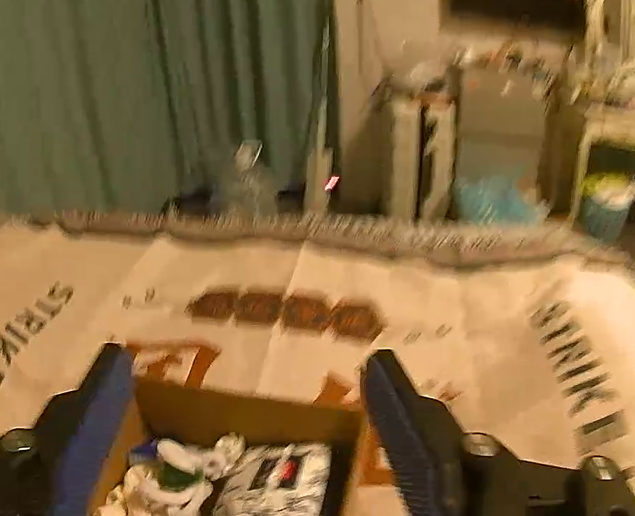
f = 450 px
closer: the cardboard box @ (250, 402) or the point at (280, 11): The cardboard box @ (250, 402).
depth to the point at (495, 194): 1.563 metres.
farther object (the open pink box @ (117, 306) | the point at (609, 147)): Not in frame.
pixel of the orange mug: Can't see any orange mug.
range to the point at (468, 352): 0.515 metres.
